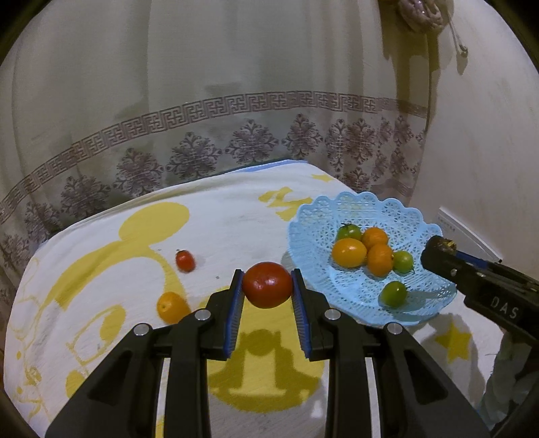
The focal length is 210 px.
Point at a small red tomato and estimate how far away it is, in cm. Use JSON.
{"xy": [185, 261], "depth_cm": 25.4}
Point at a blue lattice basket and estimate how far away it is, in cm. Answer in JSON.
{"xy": [317, 219], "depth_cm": 27.5}
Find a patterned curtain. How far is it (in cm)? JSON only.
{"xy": [236, 101], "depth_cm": 44.0}
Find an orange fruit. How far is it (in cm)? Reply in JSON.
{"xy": [172, 307], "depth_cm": 18.4}
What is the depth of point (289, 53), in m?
0.402
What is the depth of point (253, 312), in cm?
21.3
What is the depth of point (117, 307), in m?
0.207
